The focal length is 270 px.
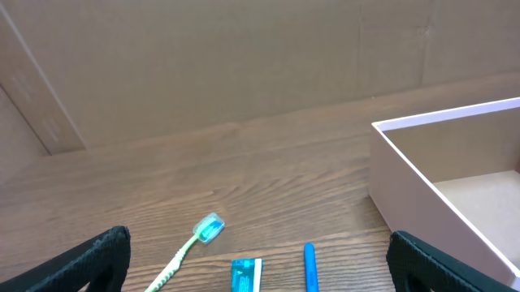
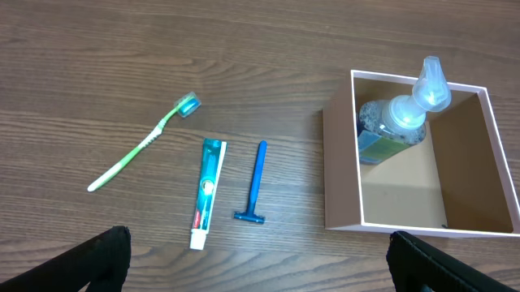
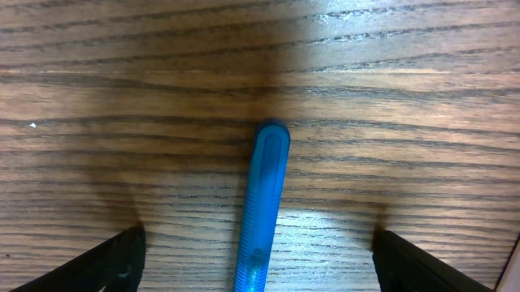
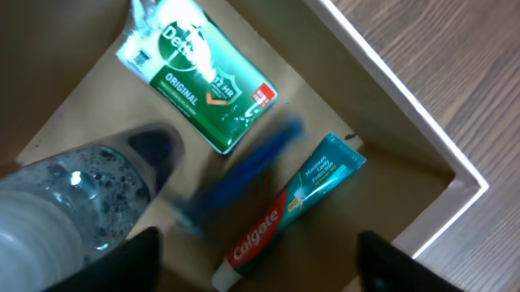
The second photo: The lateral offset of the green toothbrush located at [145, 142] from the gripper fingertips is 16 centimeters to the left.
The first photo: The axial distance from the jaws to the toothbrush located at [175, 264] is 13 centimeters.
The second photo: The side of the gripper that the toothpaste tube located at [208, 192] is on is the left.
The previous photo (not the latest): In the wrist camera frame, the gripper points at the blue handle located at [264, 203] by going up.
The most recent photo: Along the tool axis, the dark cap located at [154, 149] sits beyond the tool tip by 6 centimeters.
